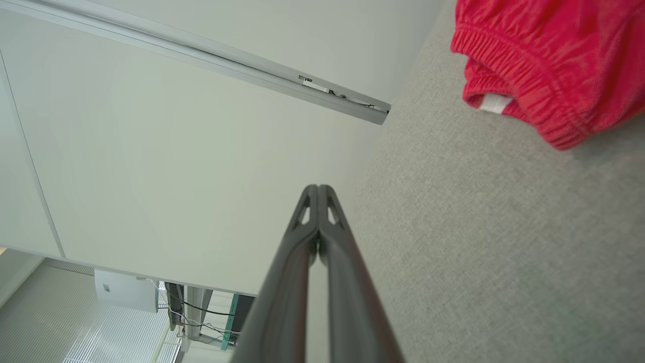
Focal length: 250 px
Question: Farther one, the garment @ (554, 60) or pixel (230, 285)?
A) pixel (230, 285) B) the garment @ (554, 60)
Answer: A)

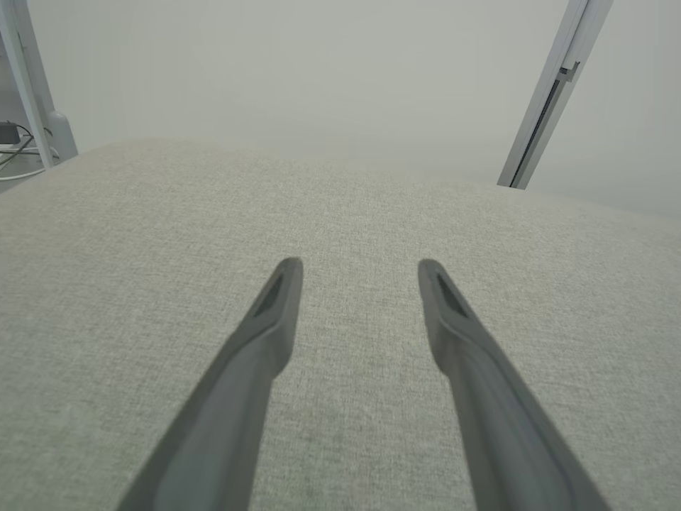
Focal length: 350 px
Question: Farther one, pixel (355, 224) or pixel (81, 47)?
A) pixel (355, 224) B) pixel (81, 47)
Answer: B)

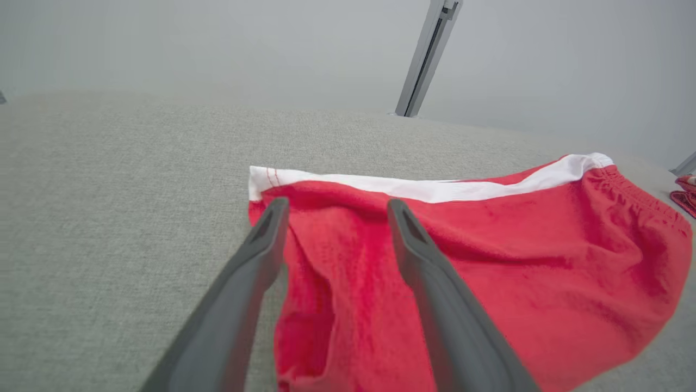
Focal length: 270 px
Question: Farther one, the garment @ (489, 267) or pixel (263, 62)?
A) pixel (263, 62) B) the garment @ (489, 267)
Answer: A)

